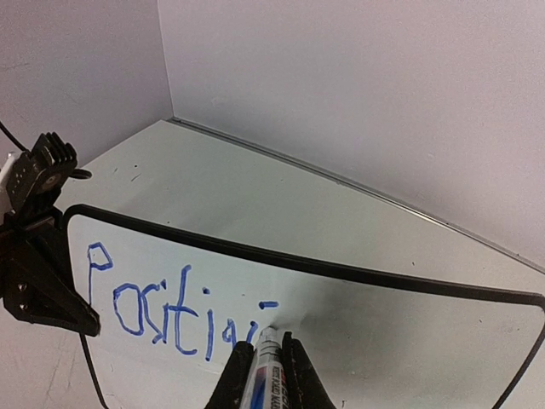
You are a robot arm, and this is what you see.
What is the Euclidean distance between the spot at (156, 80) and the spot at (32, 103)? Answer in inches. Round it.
Roughly 13in.
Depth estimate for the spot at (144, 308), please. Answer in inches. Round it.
Roughly 6in.
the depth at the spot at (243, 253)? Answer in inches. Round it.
Roughly 5in.
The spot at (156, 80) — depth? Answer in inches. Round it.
Roughly 26in.
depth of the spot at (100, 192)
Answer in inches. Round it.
Roughly 19in.
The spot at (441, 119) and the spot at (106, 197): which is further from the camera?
The spot at (106, 197).
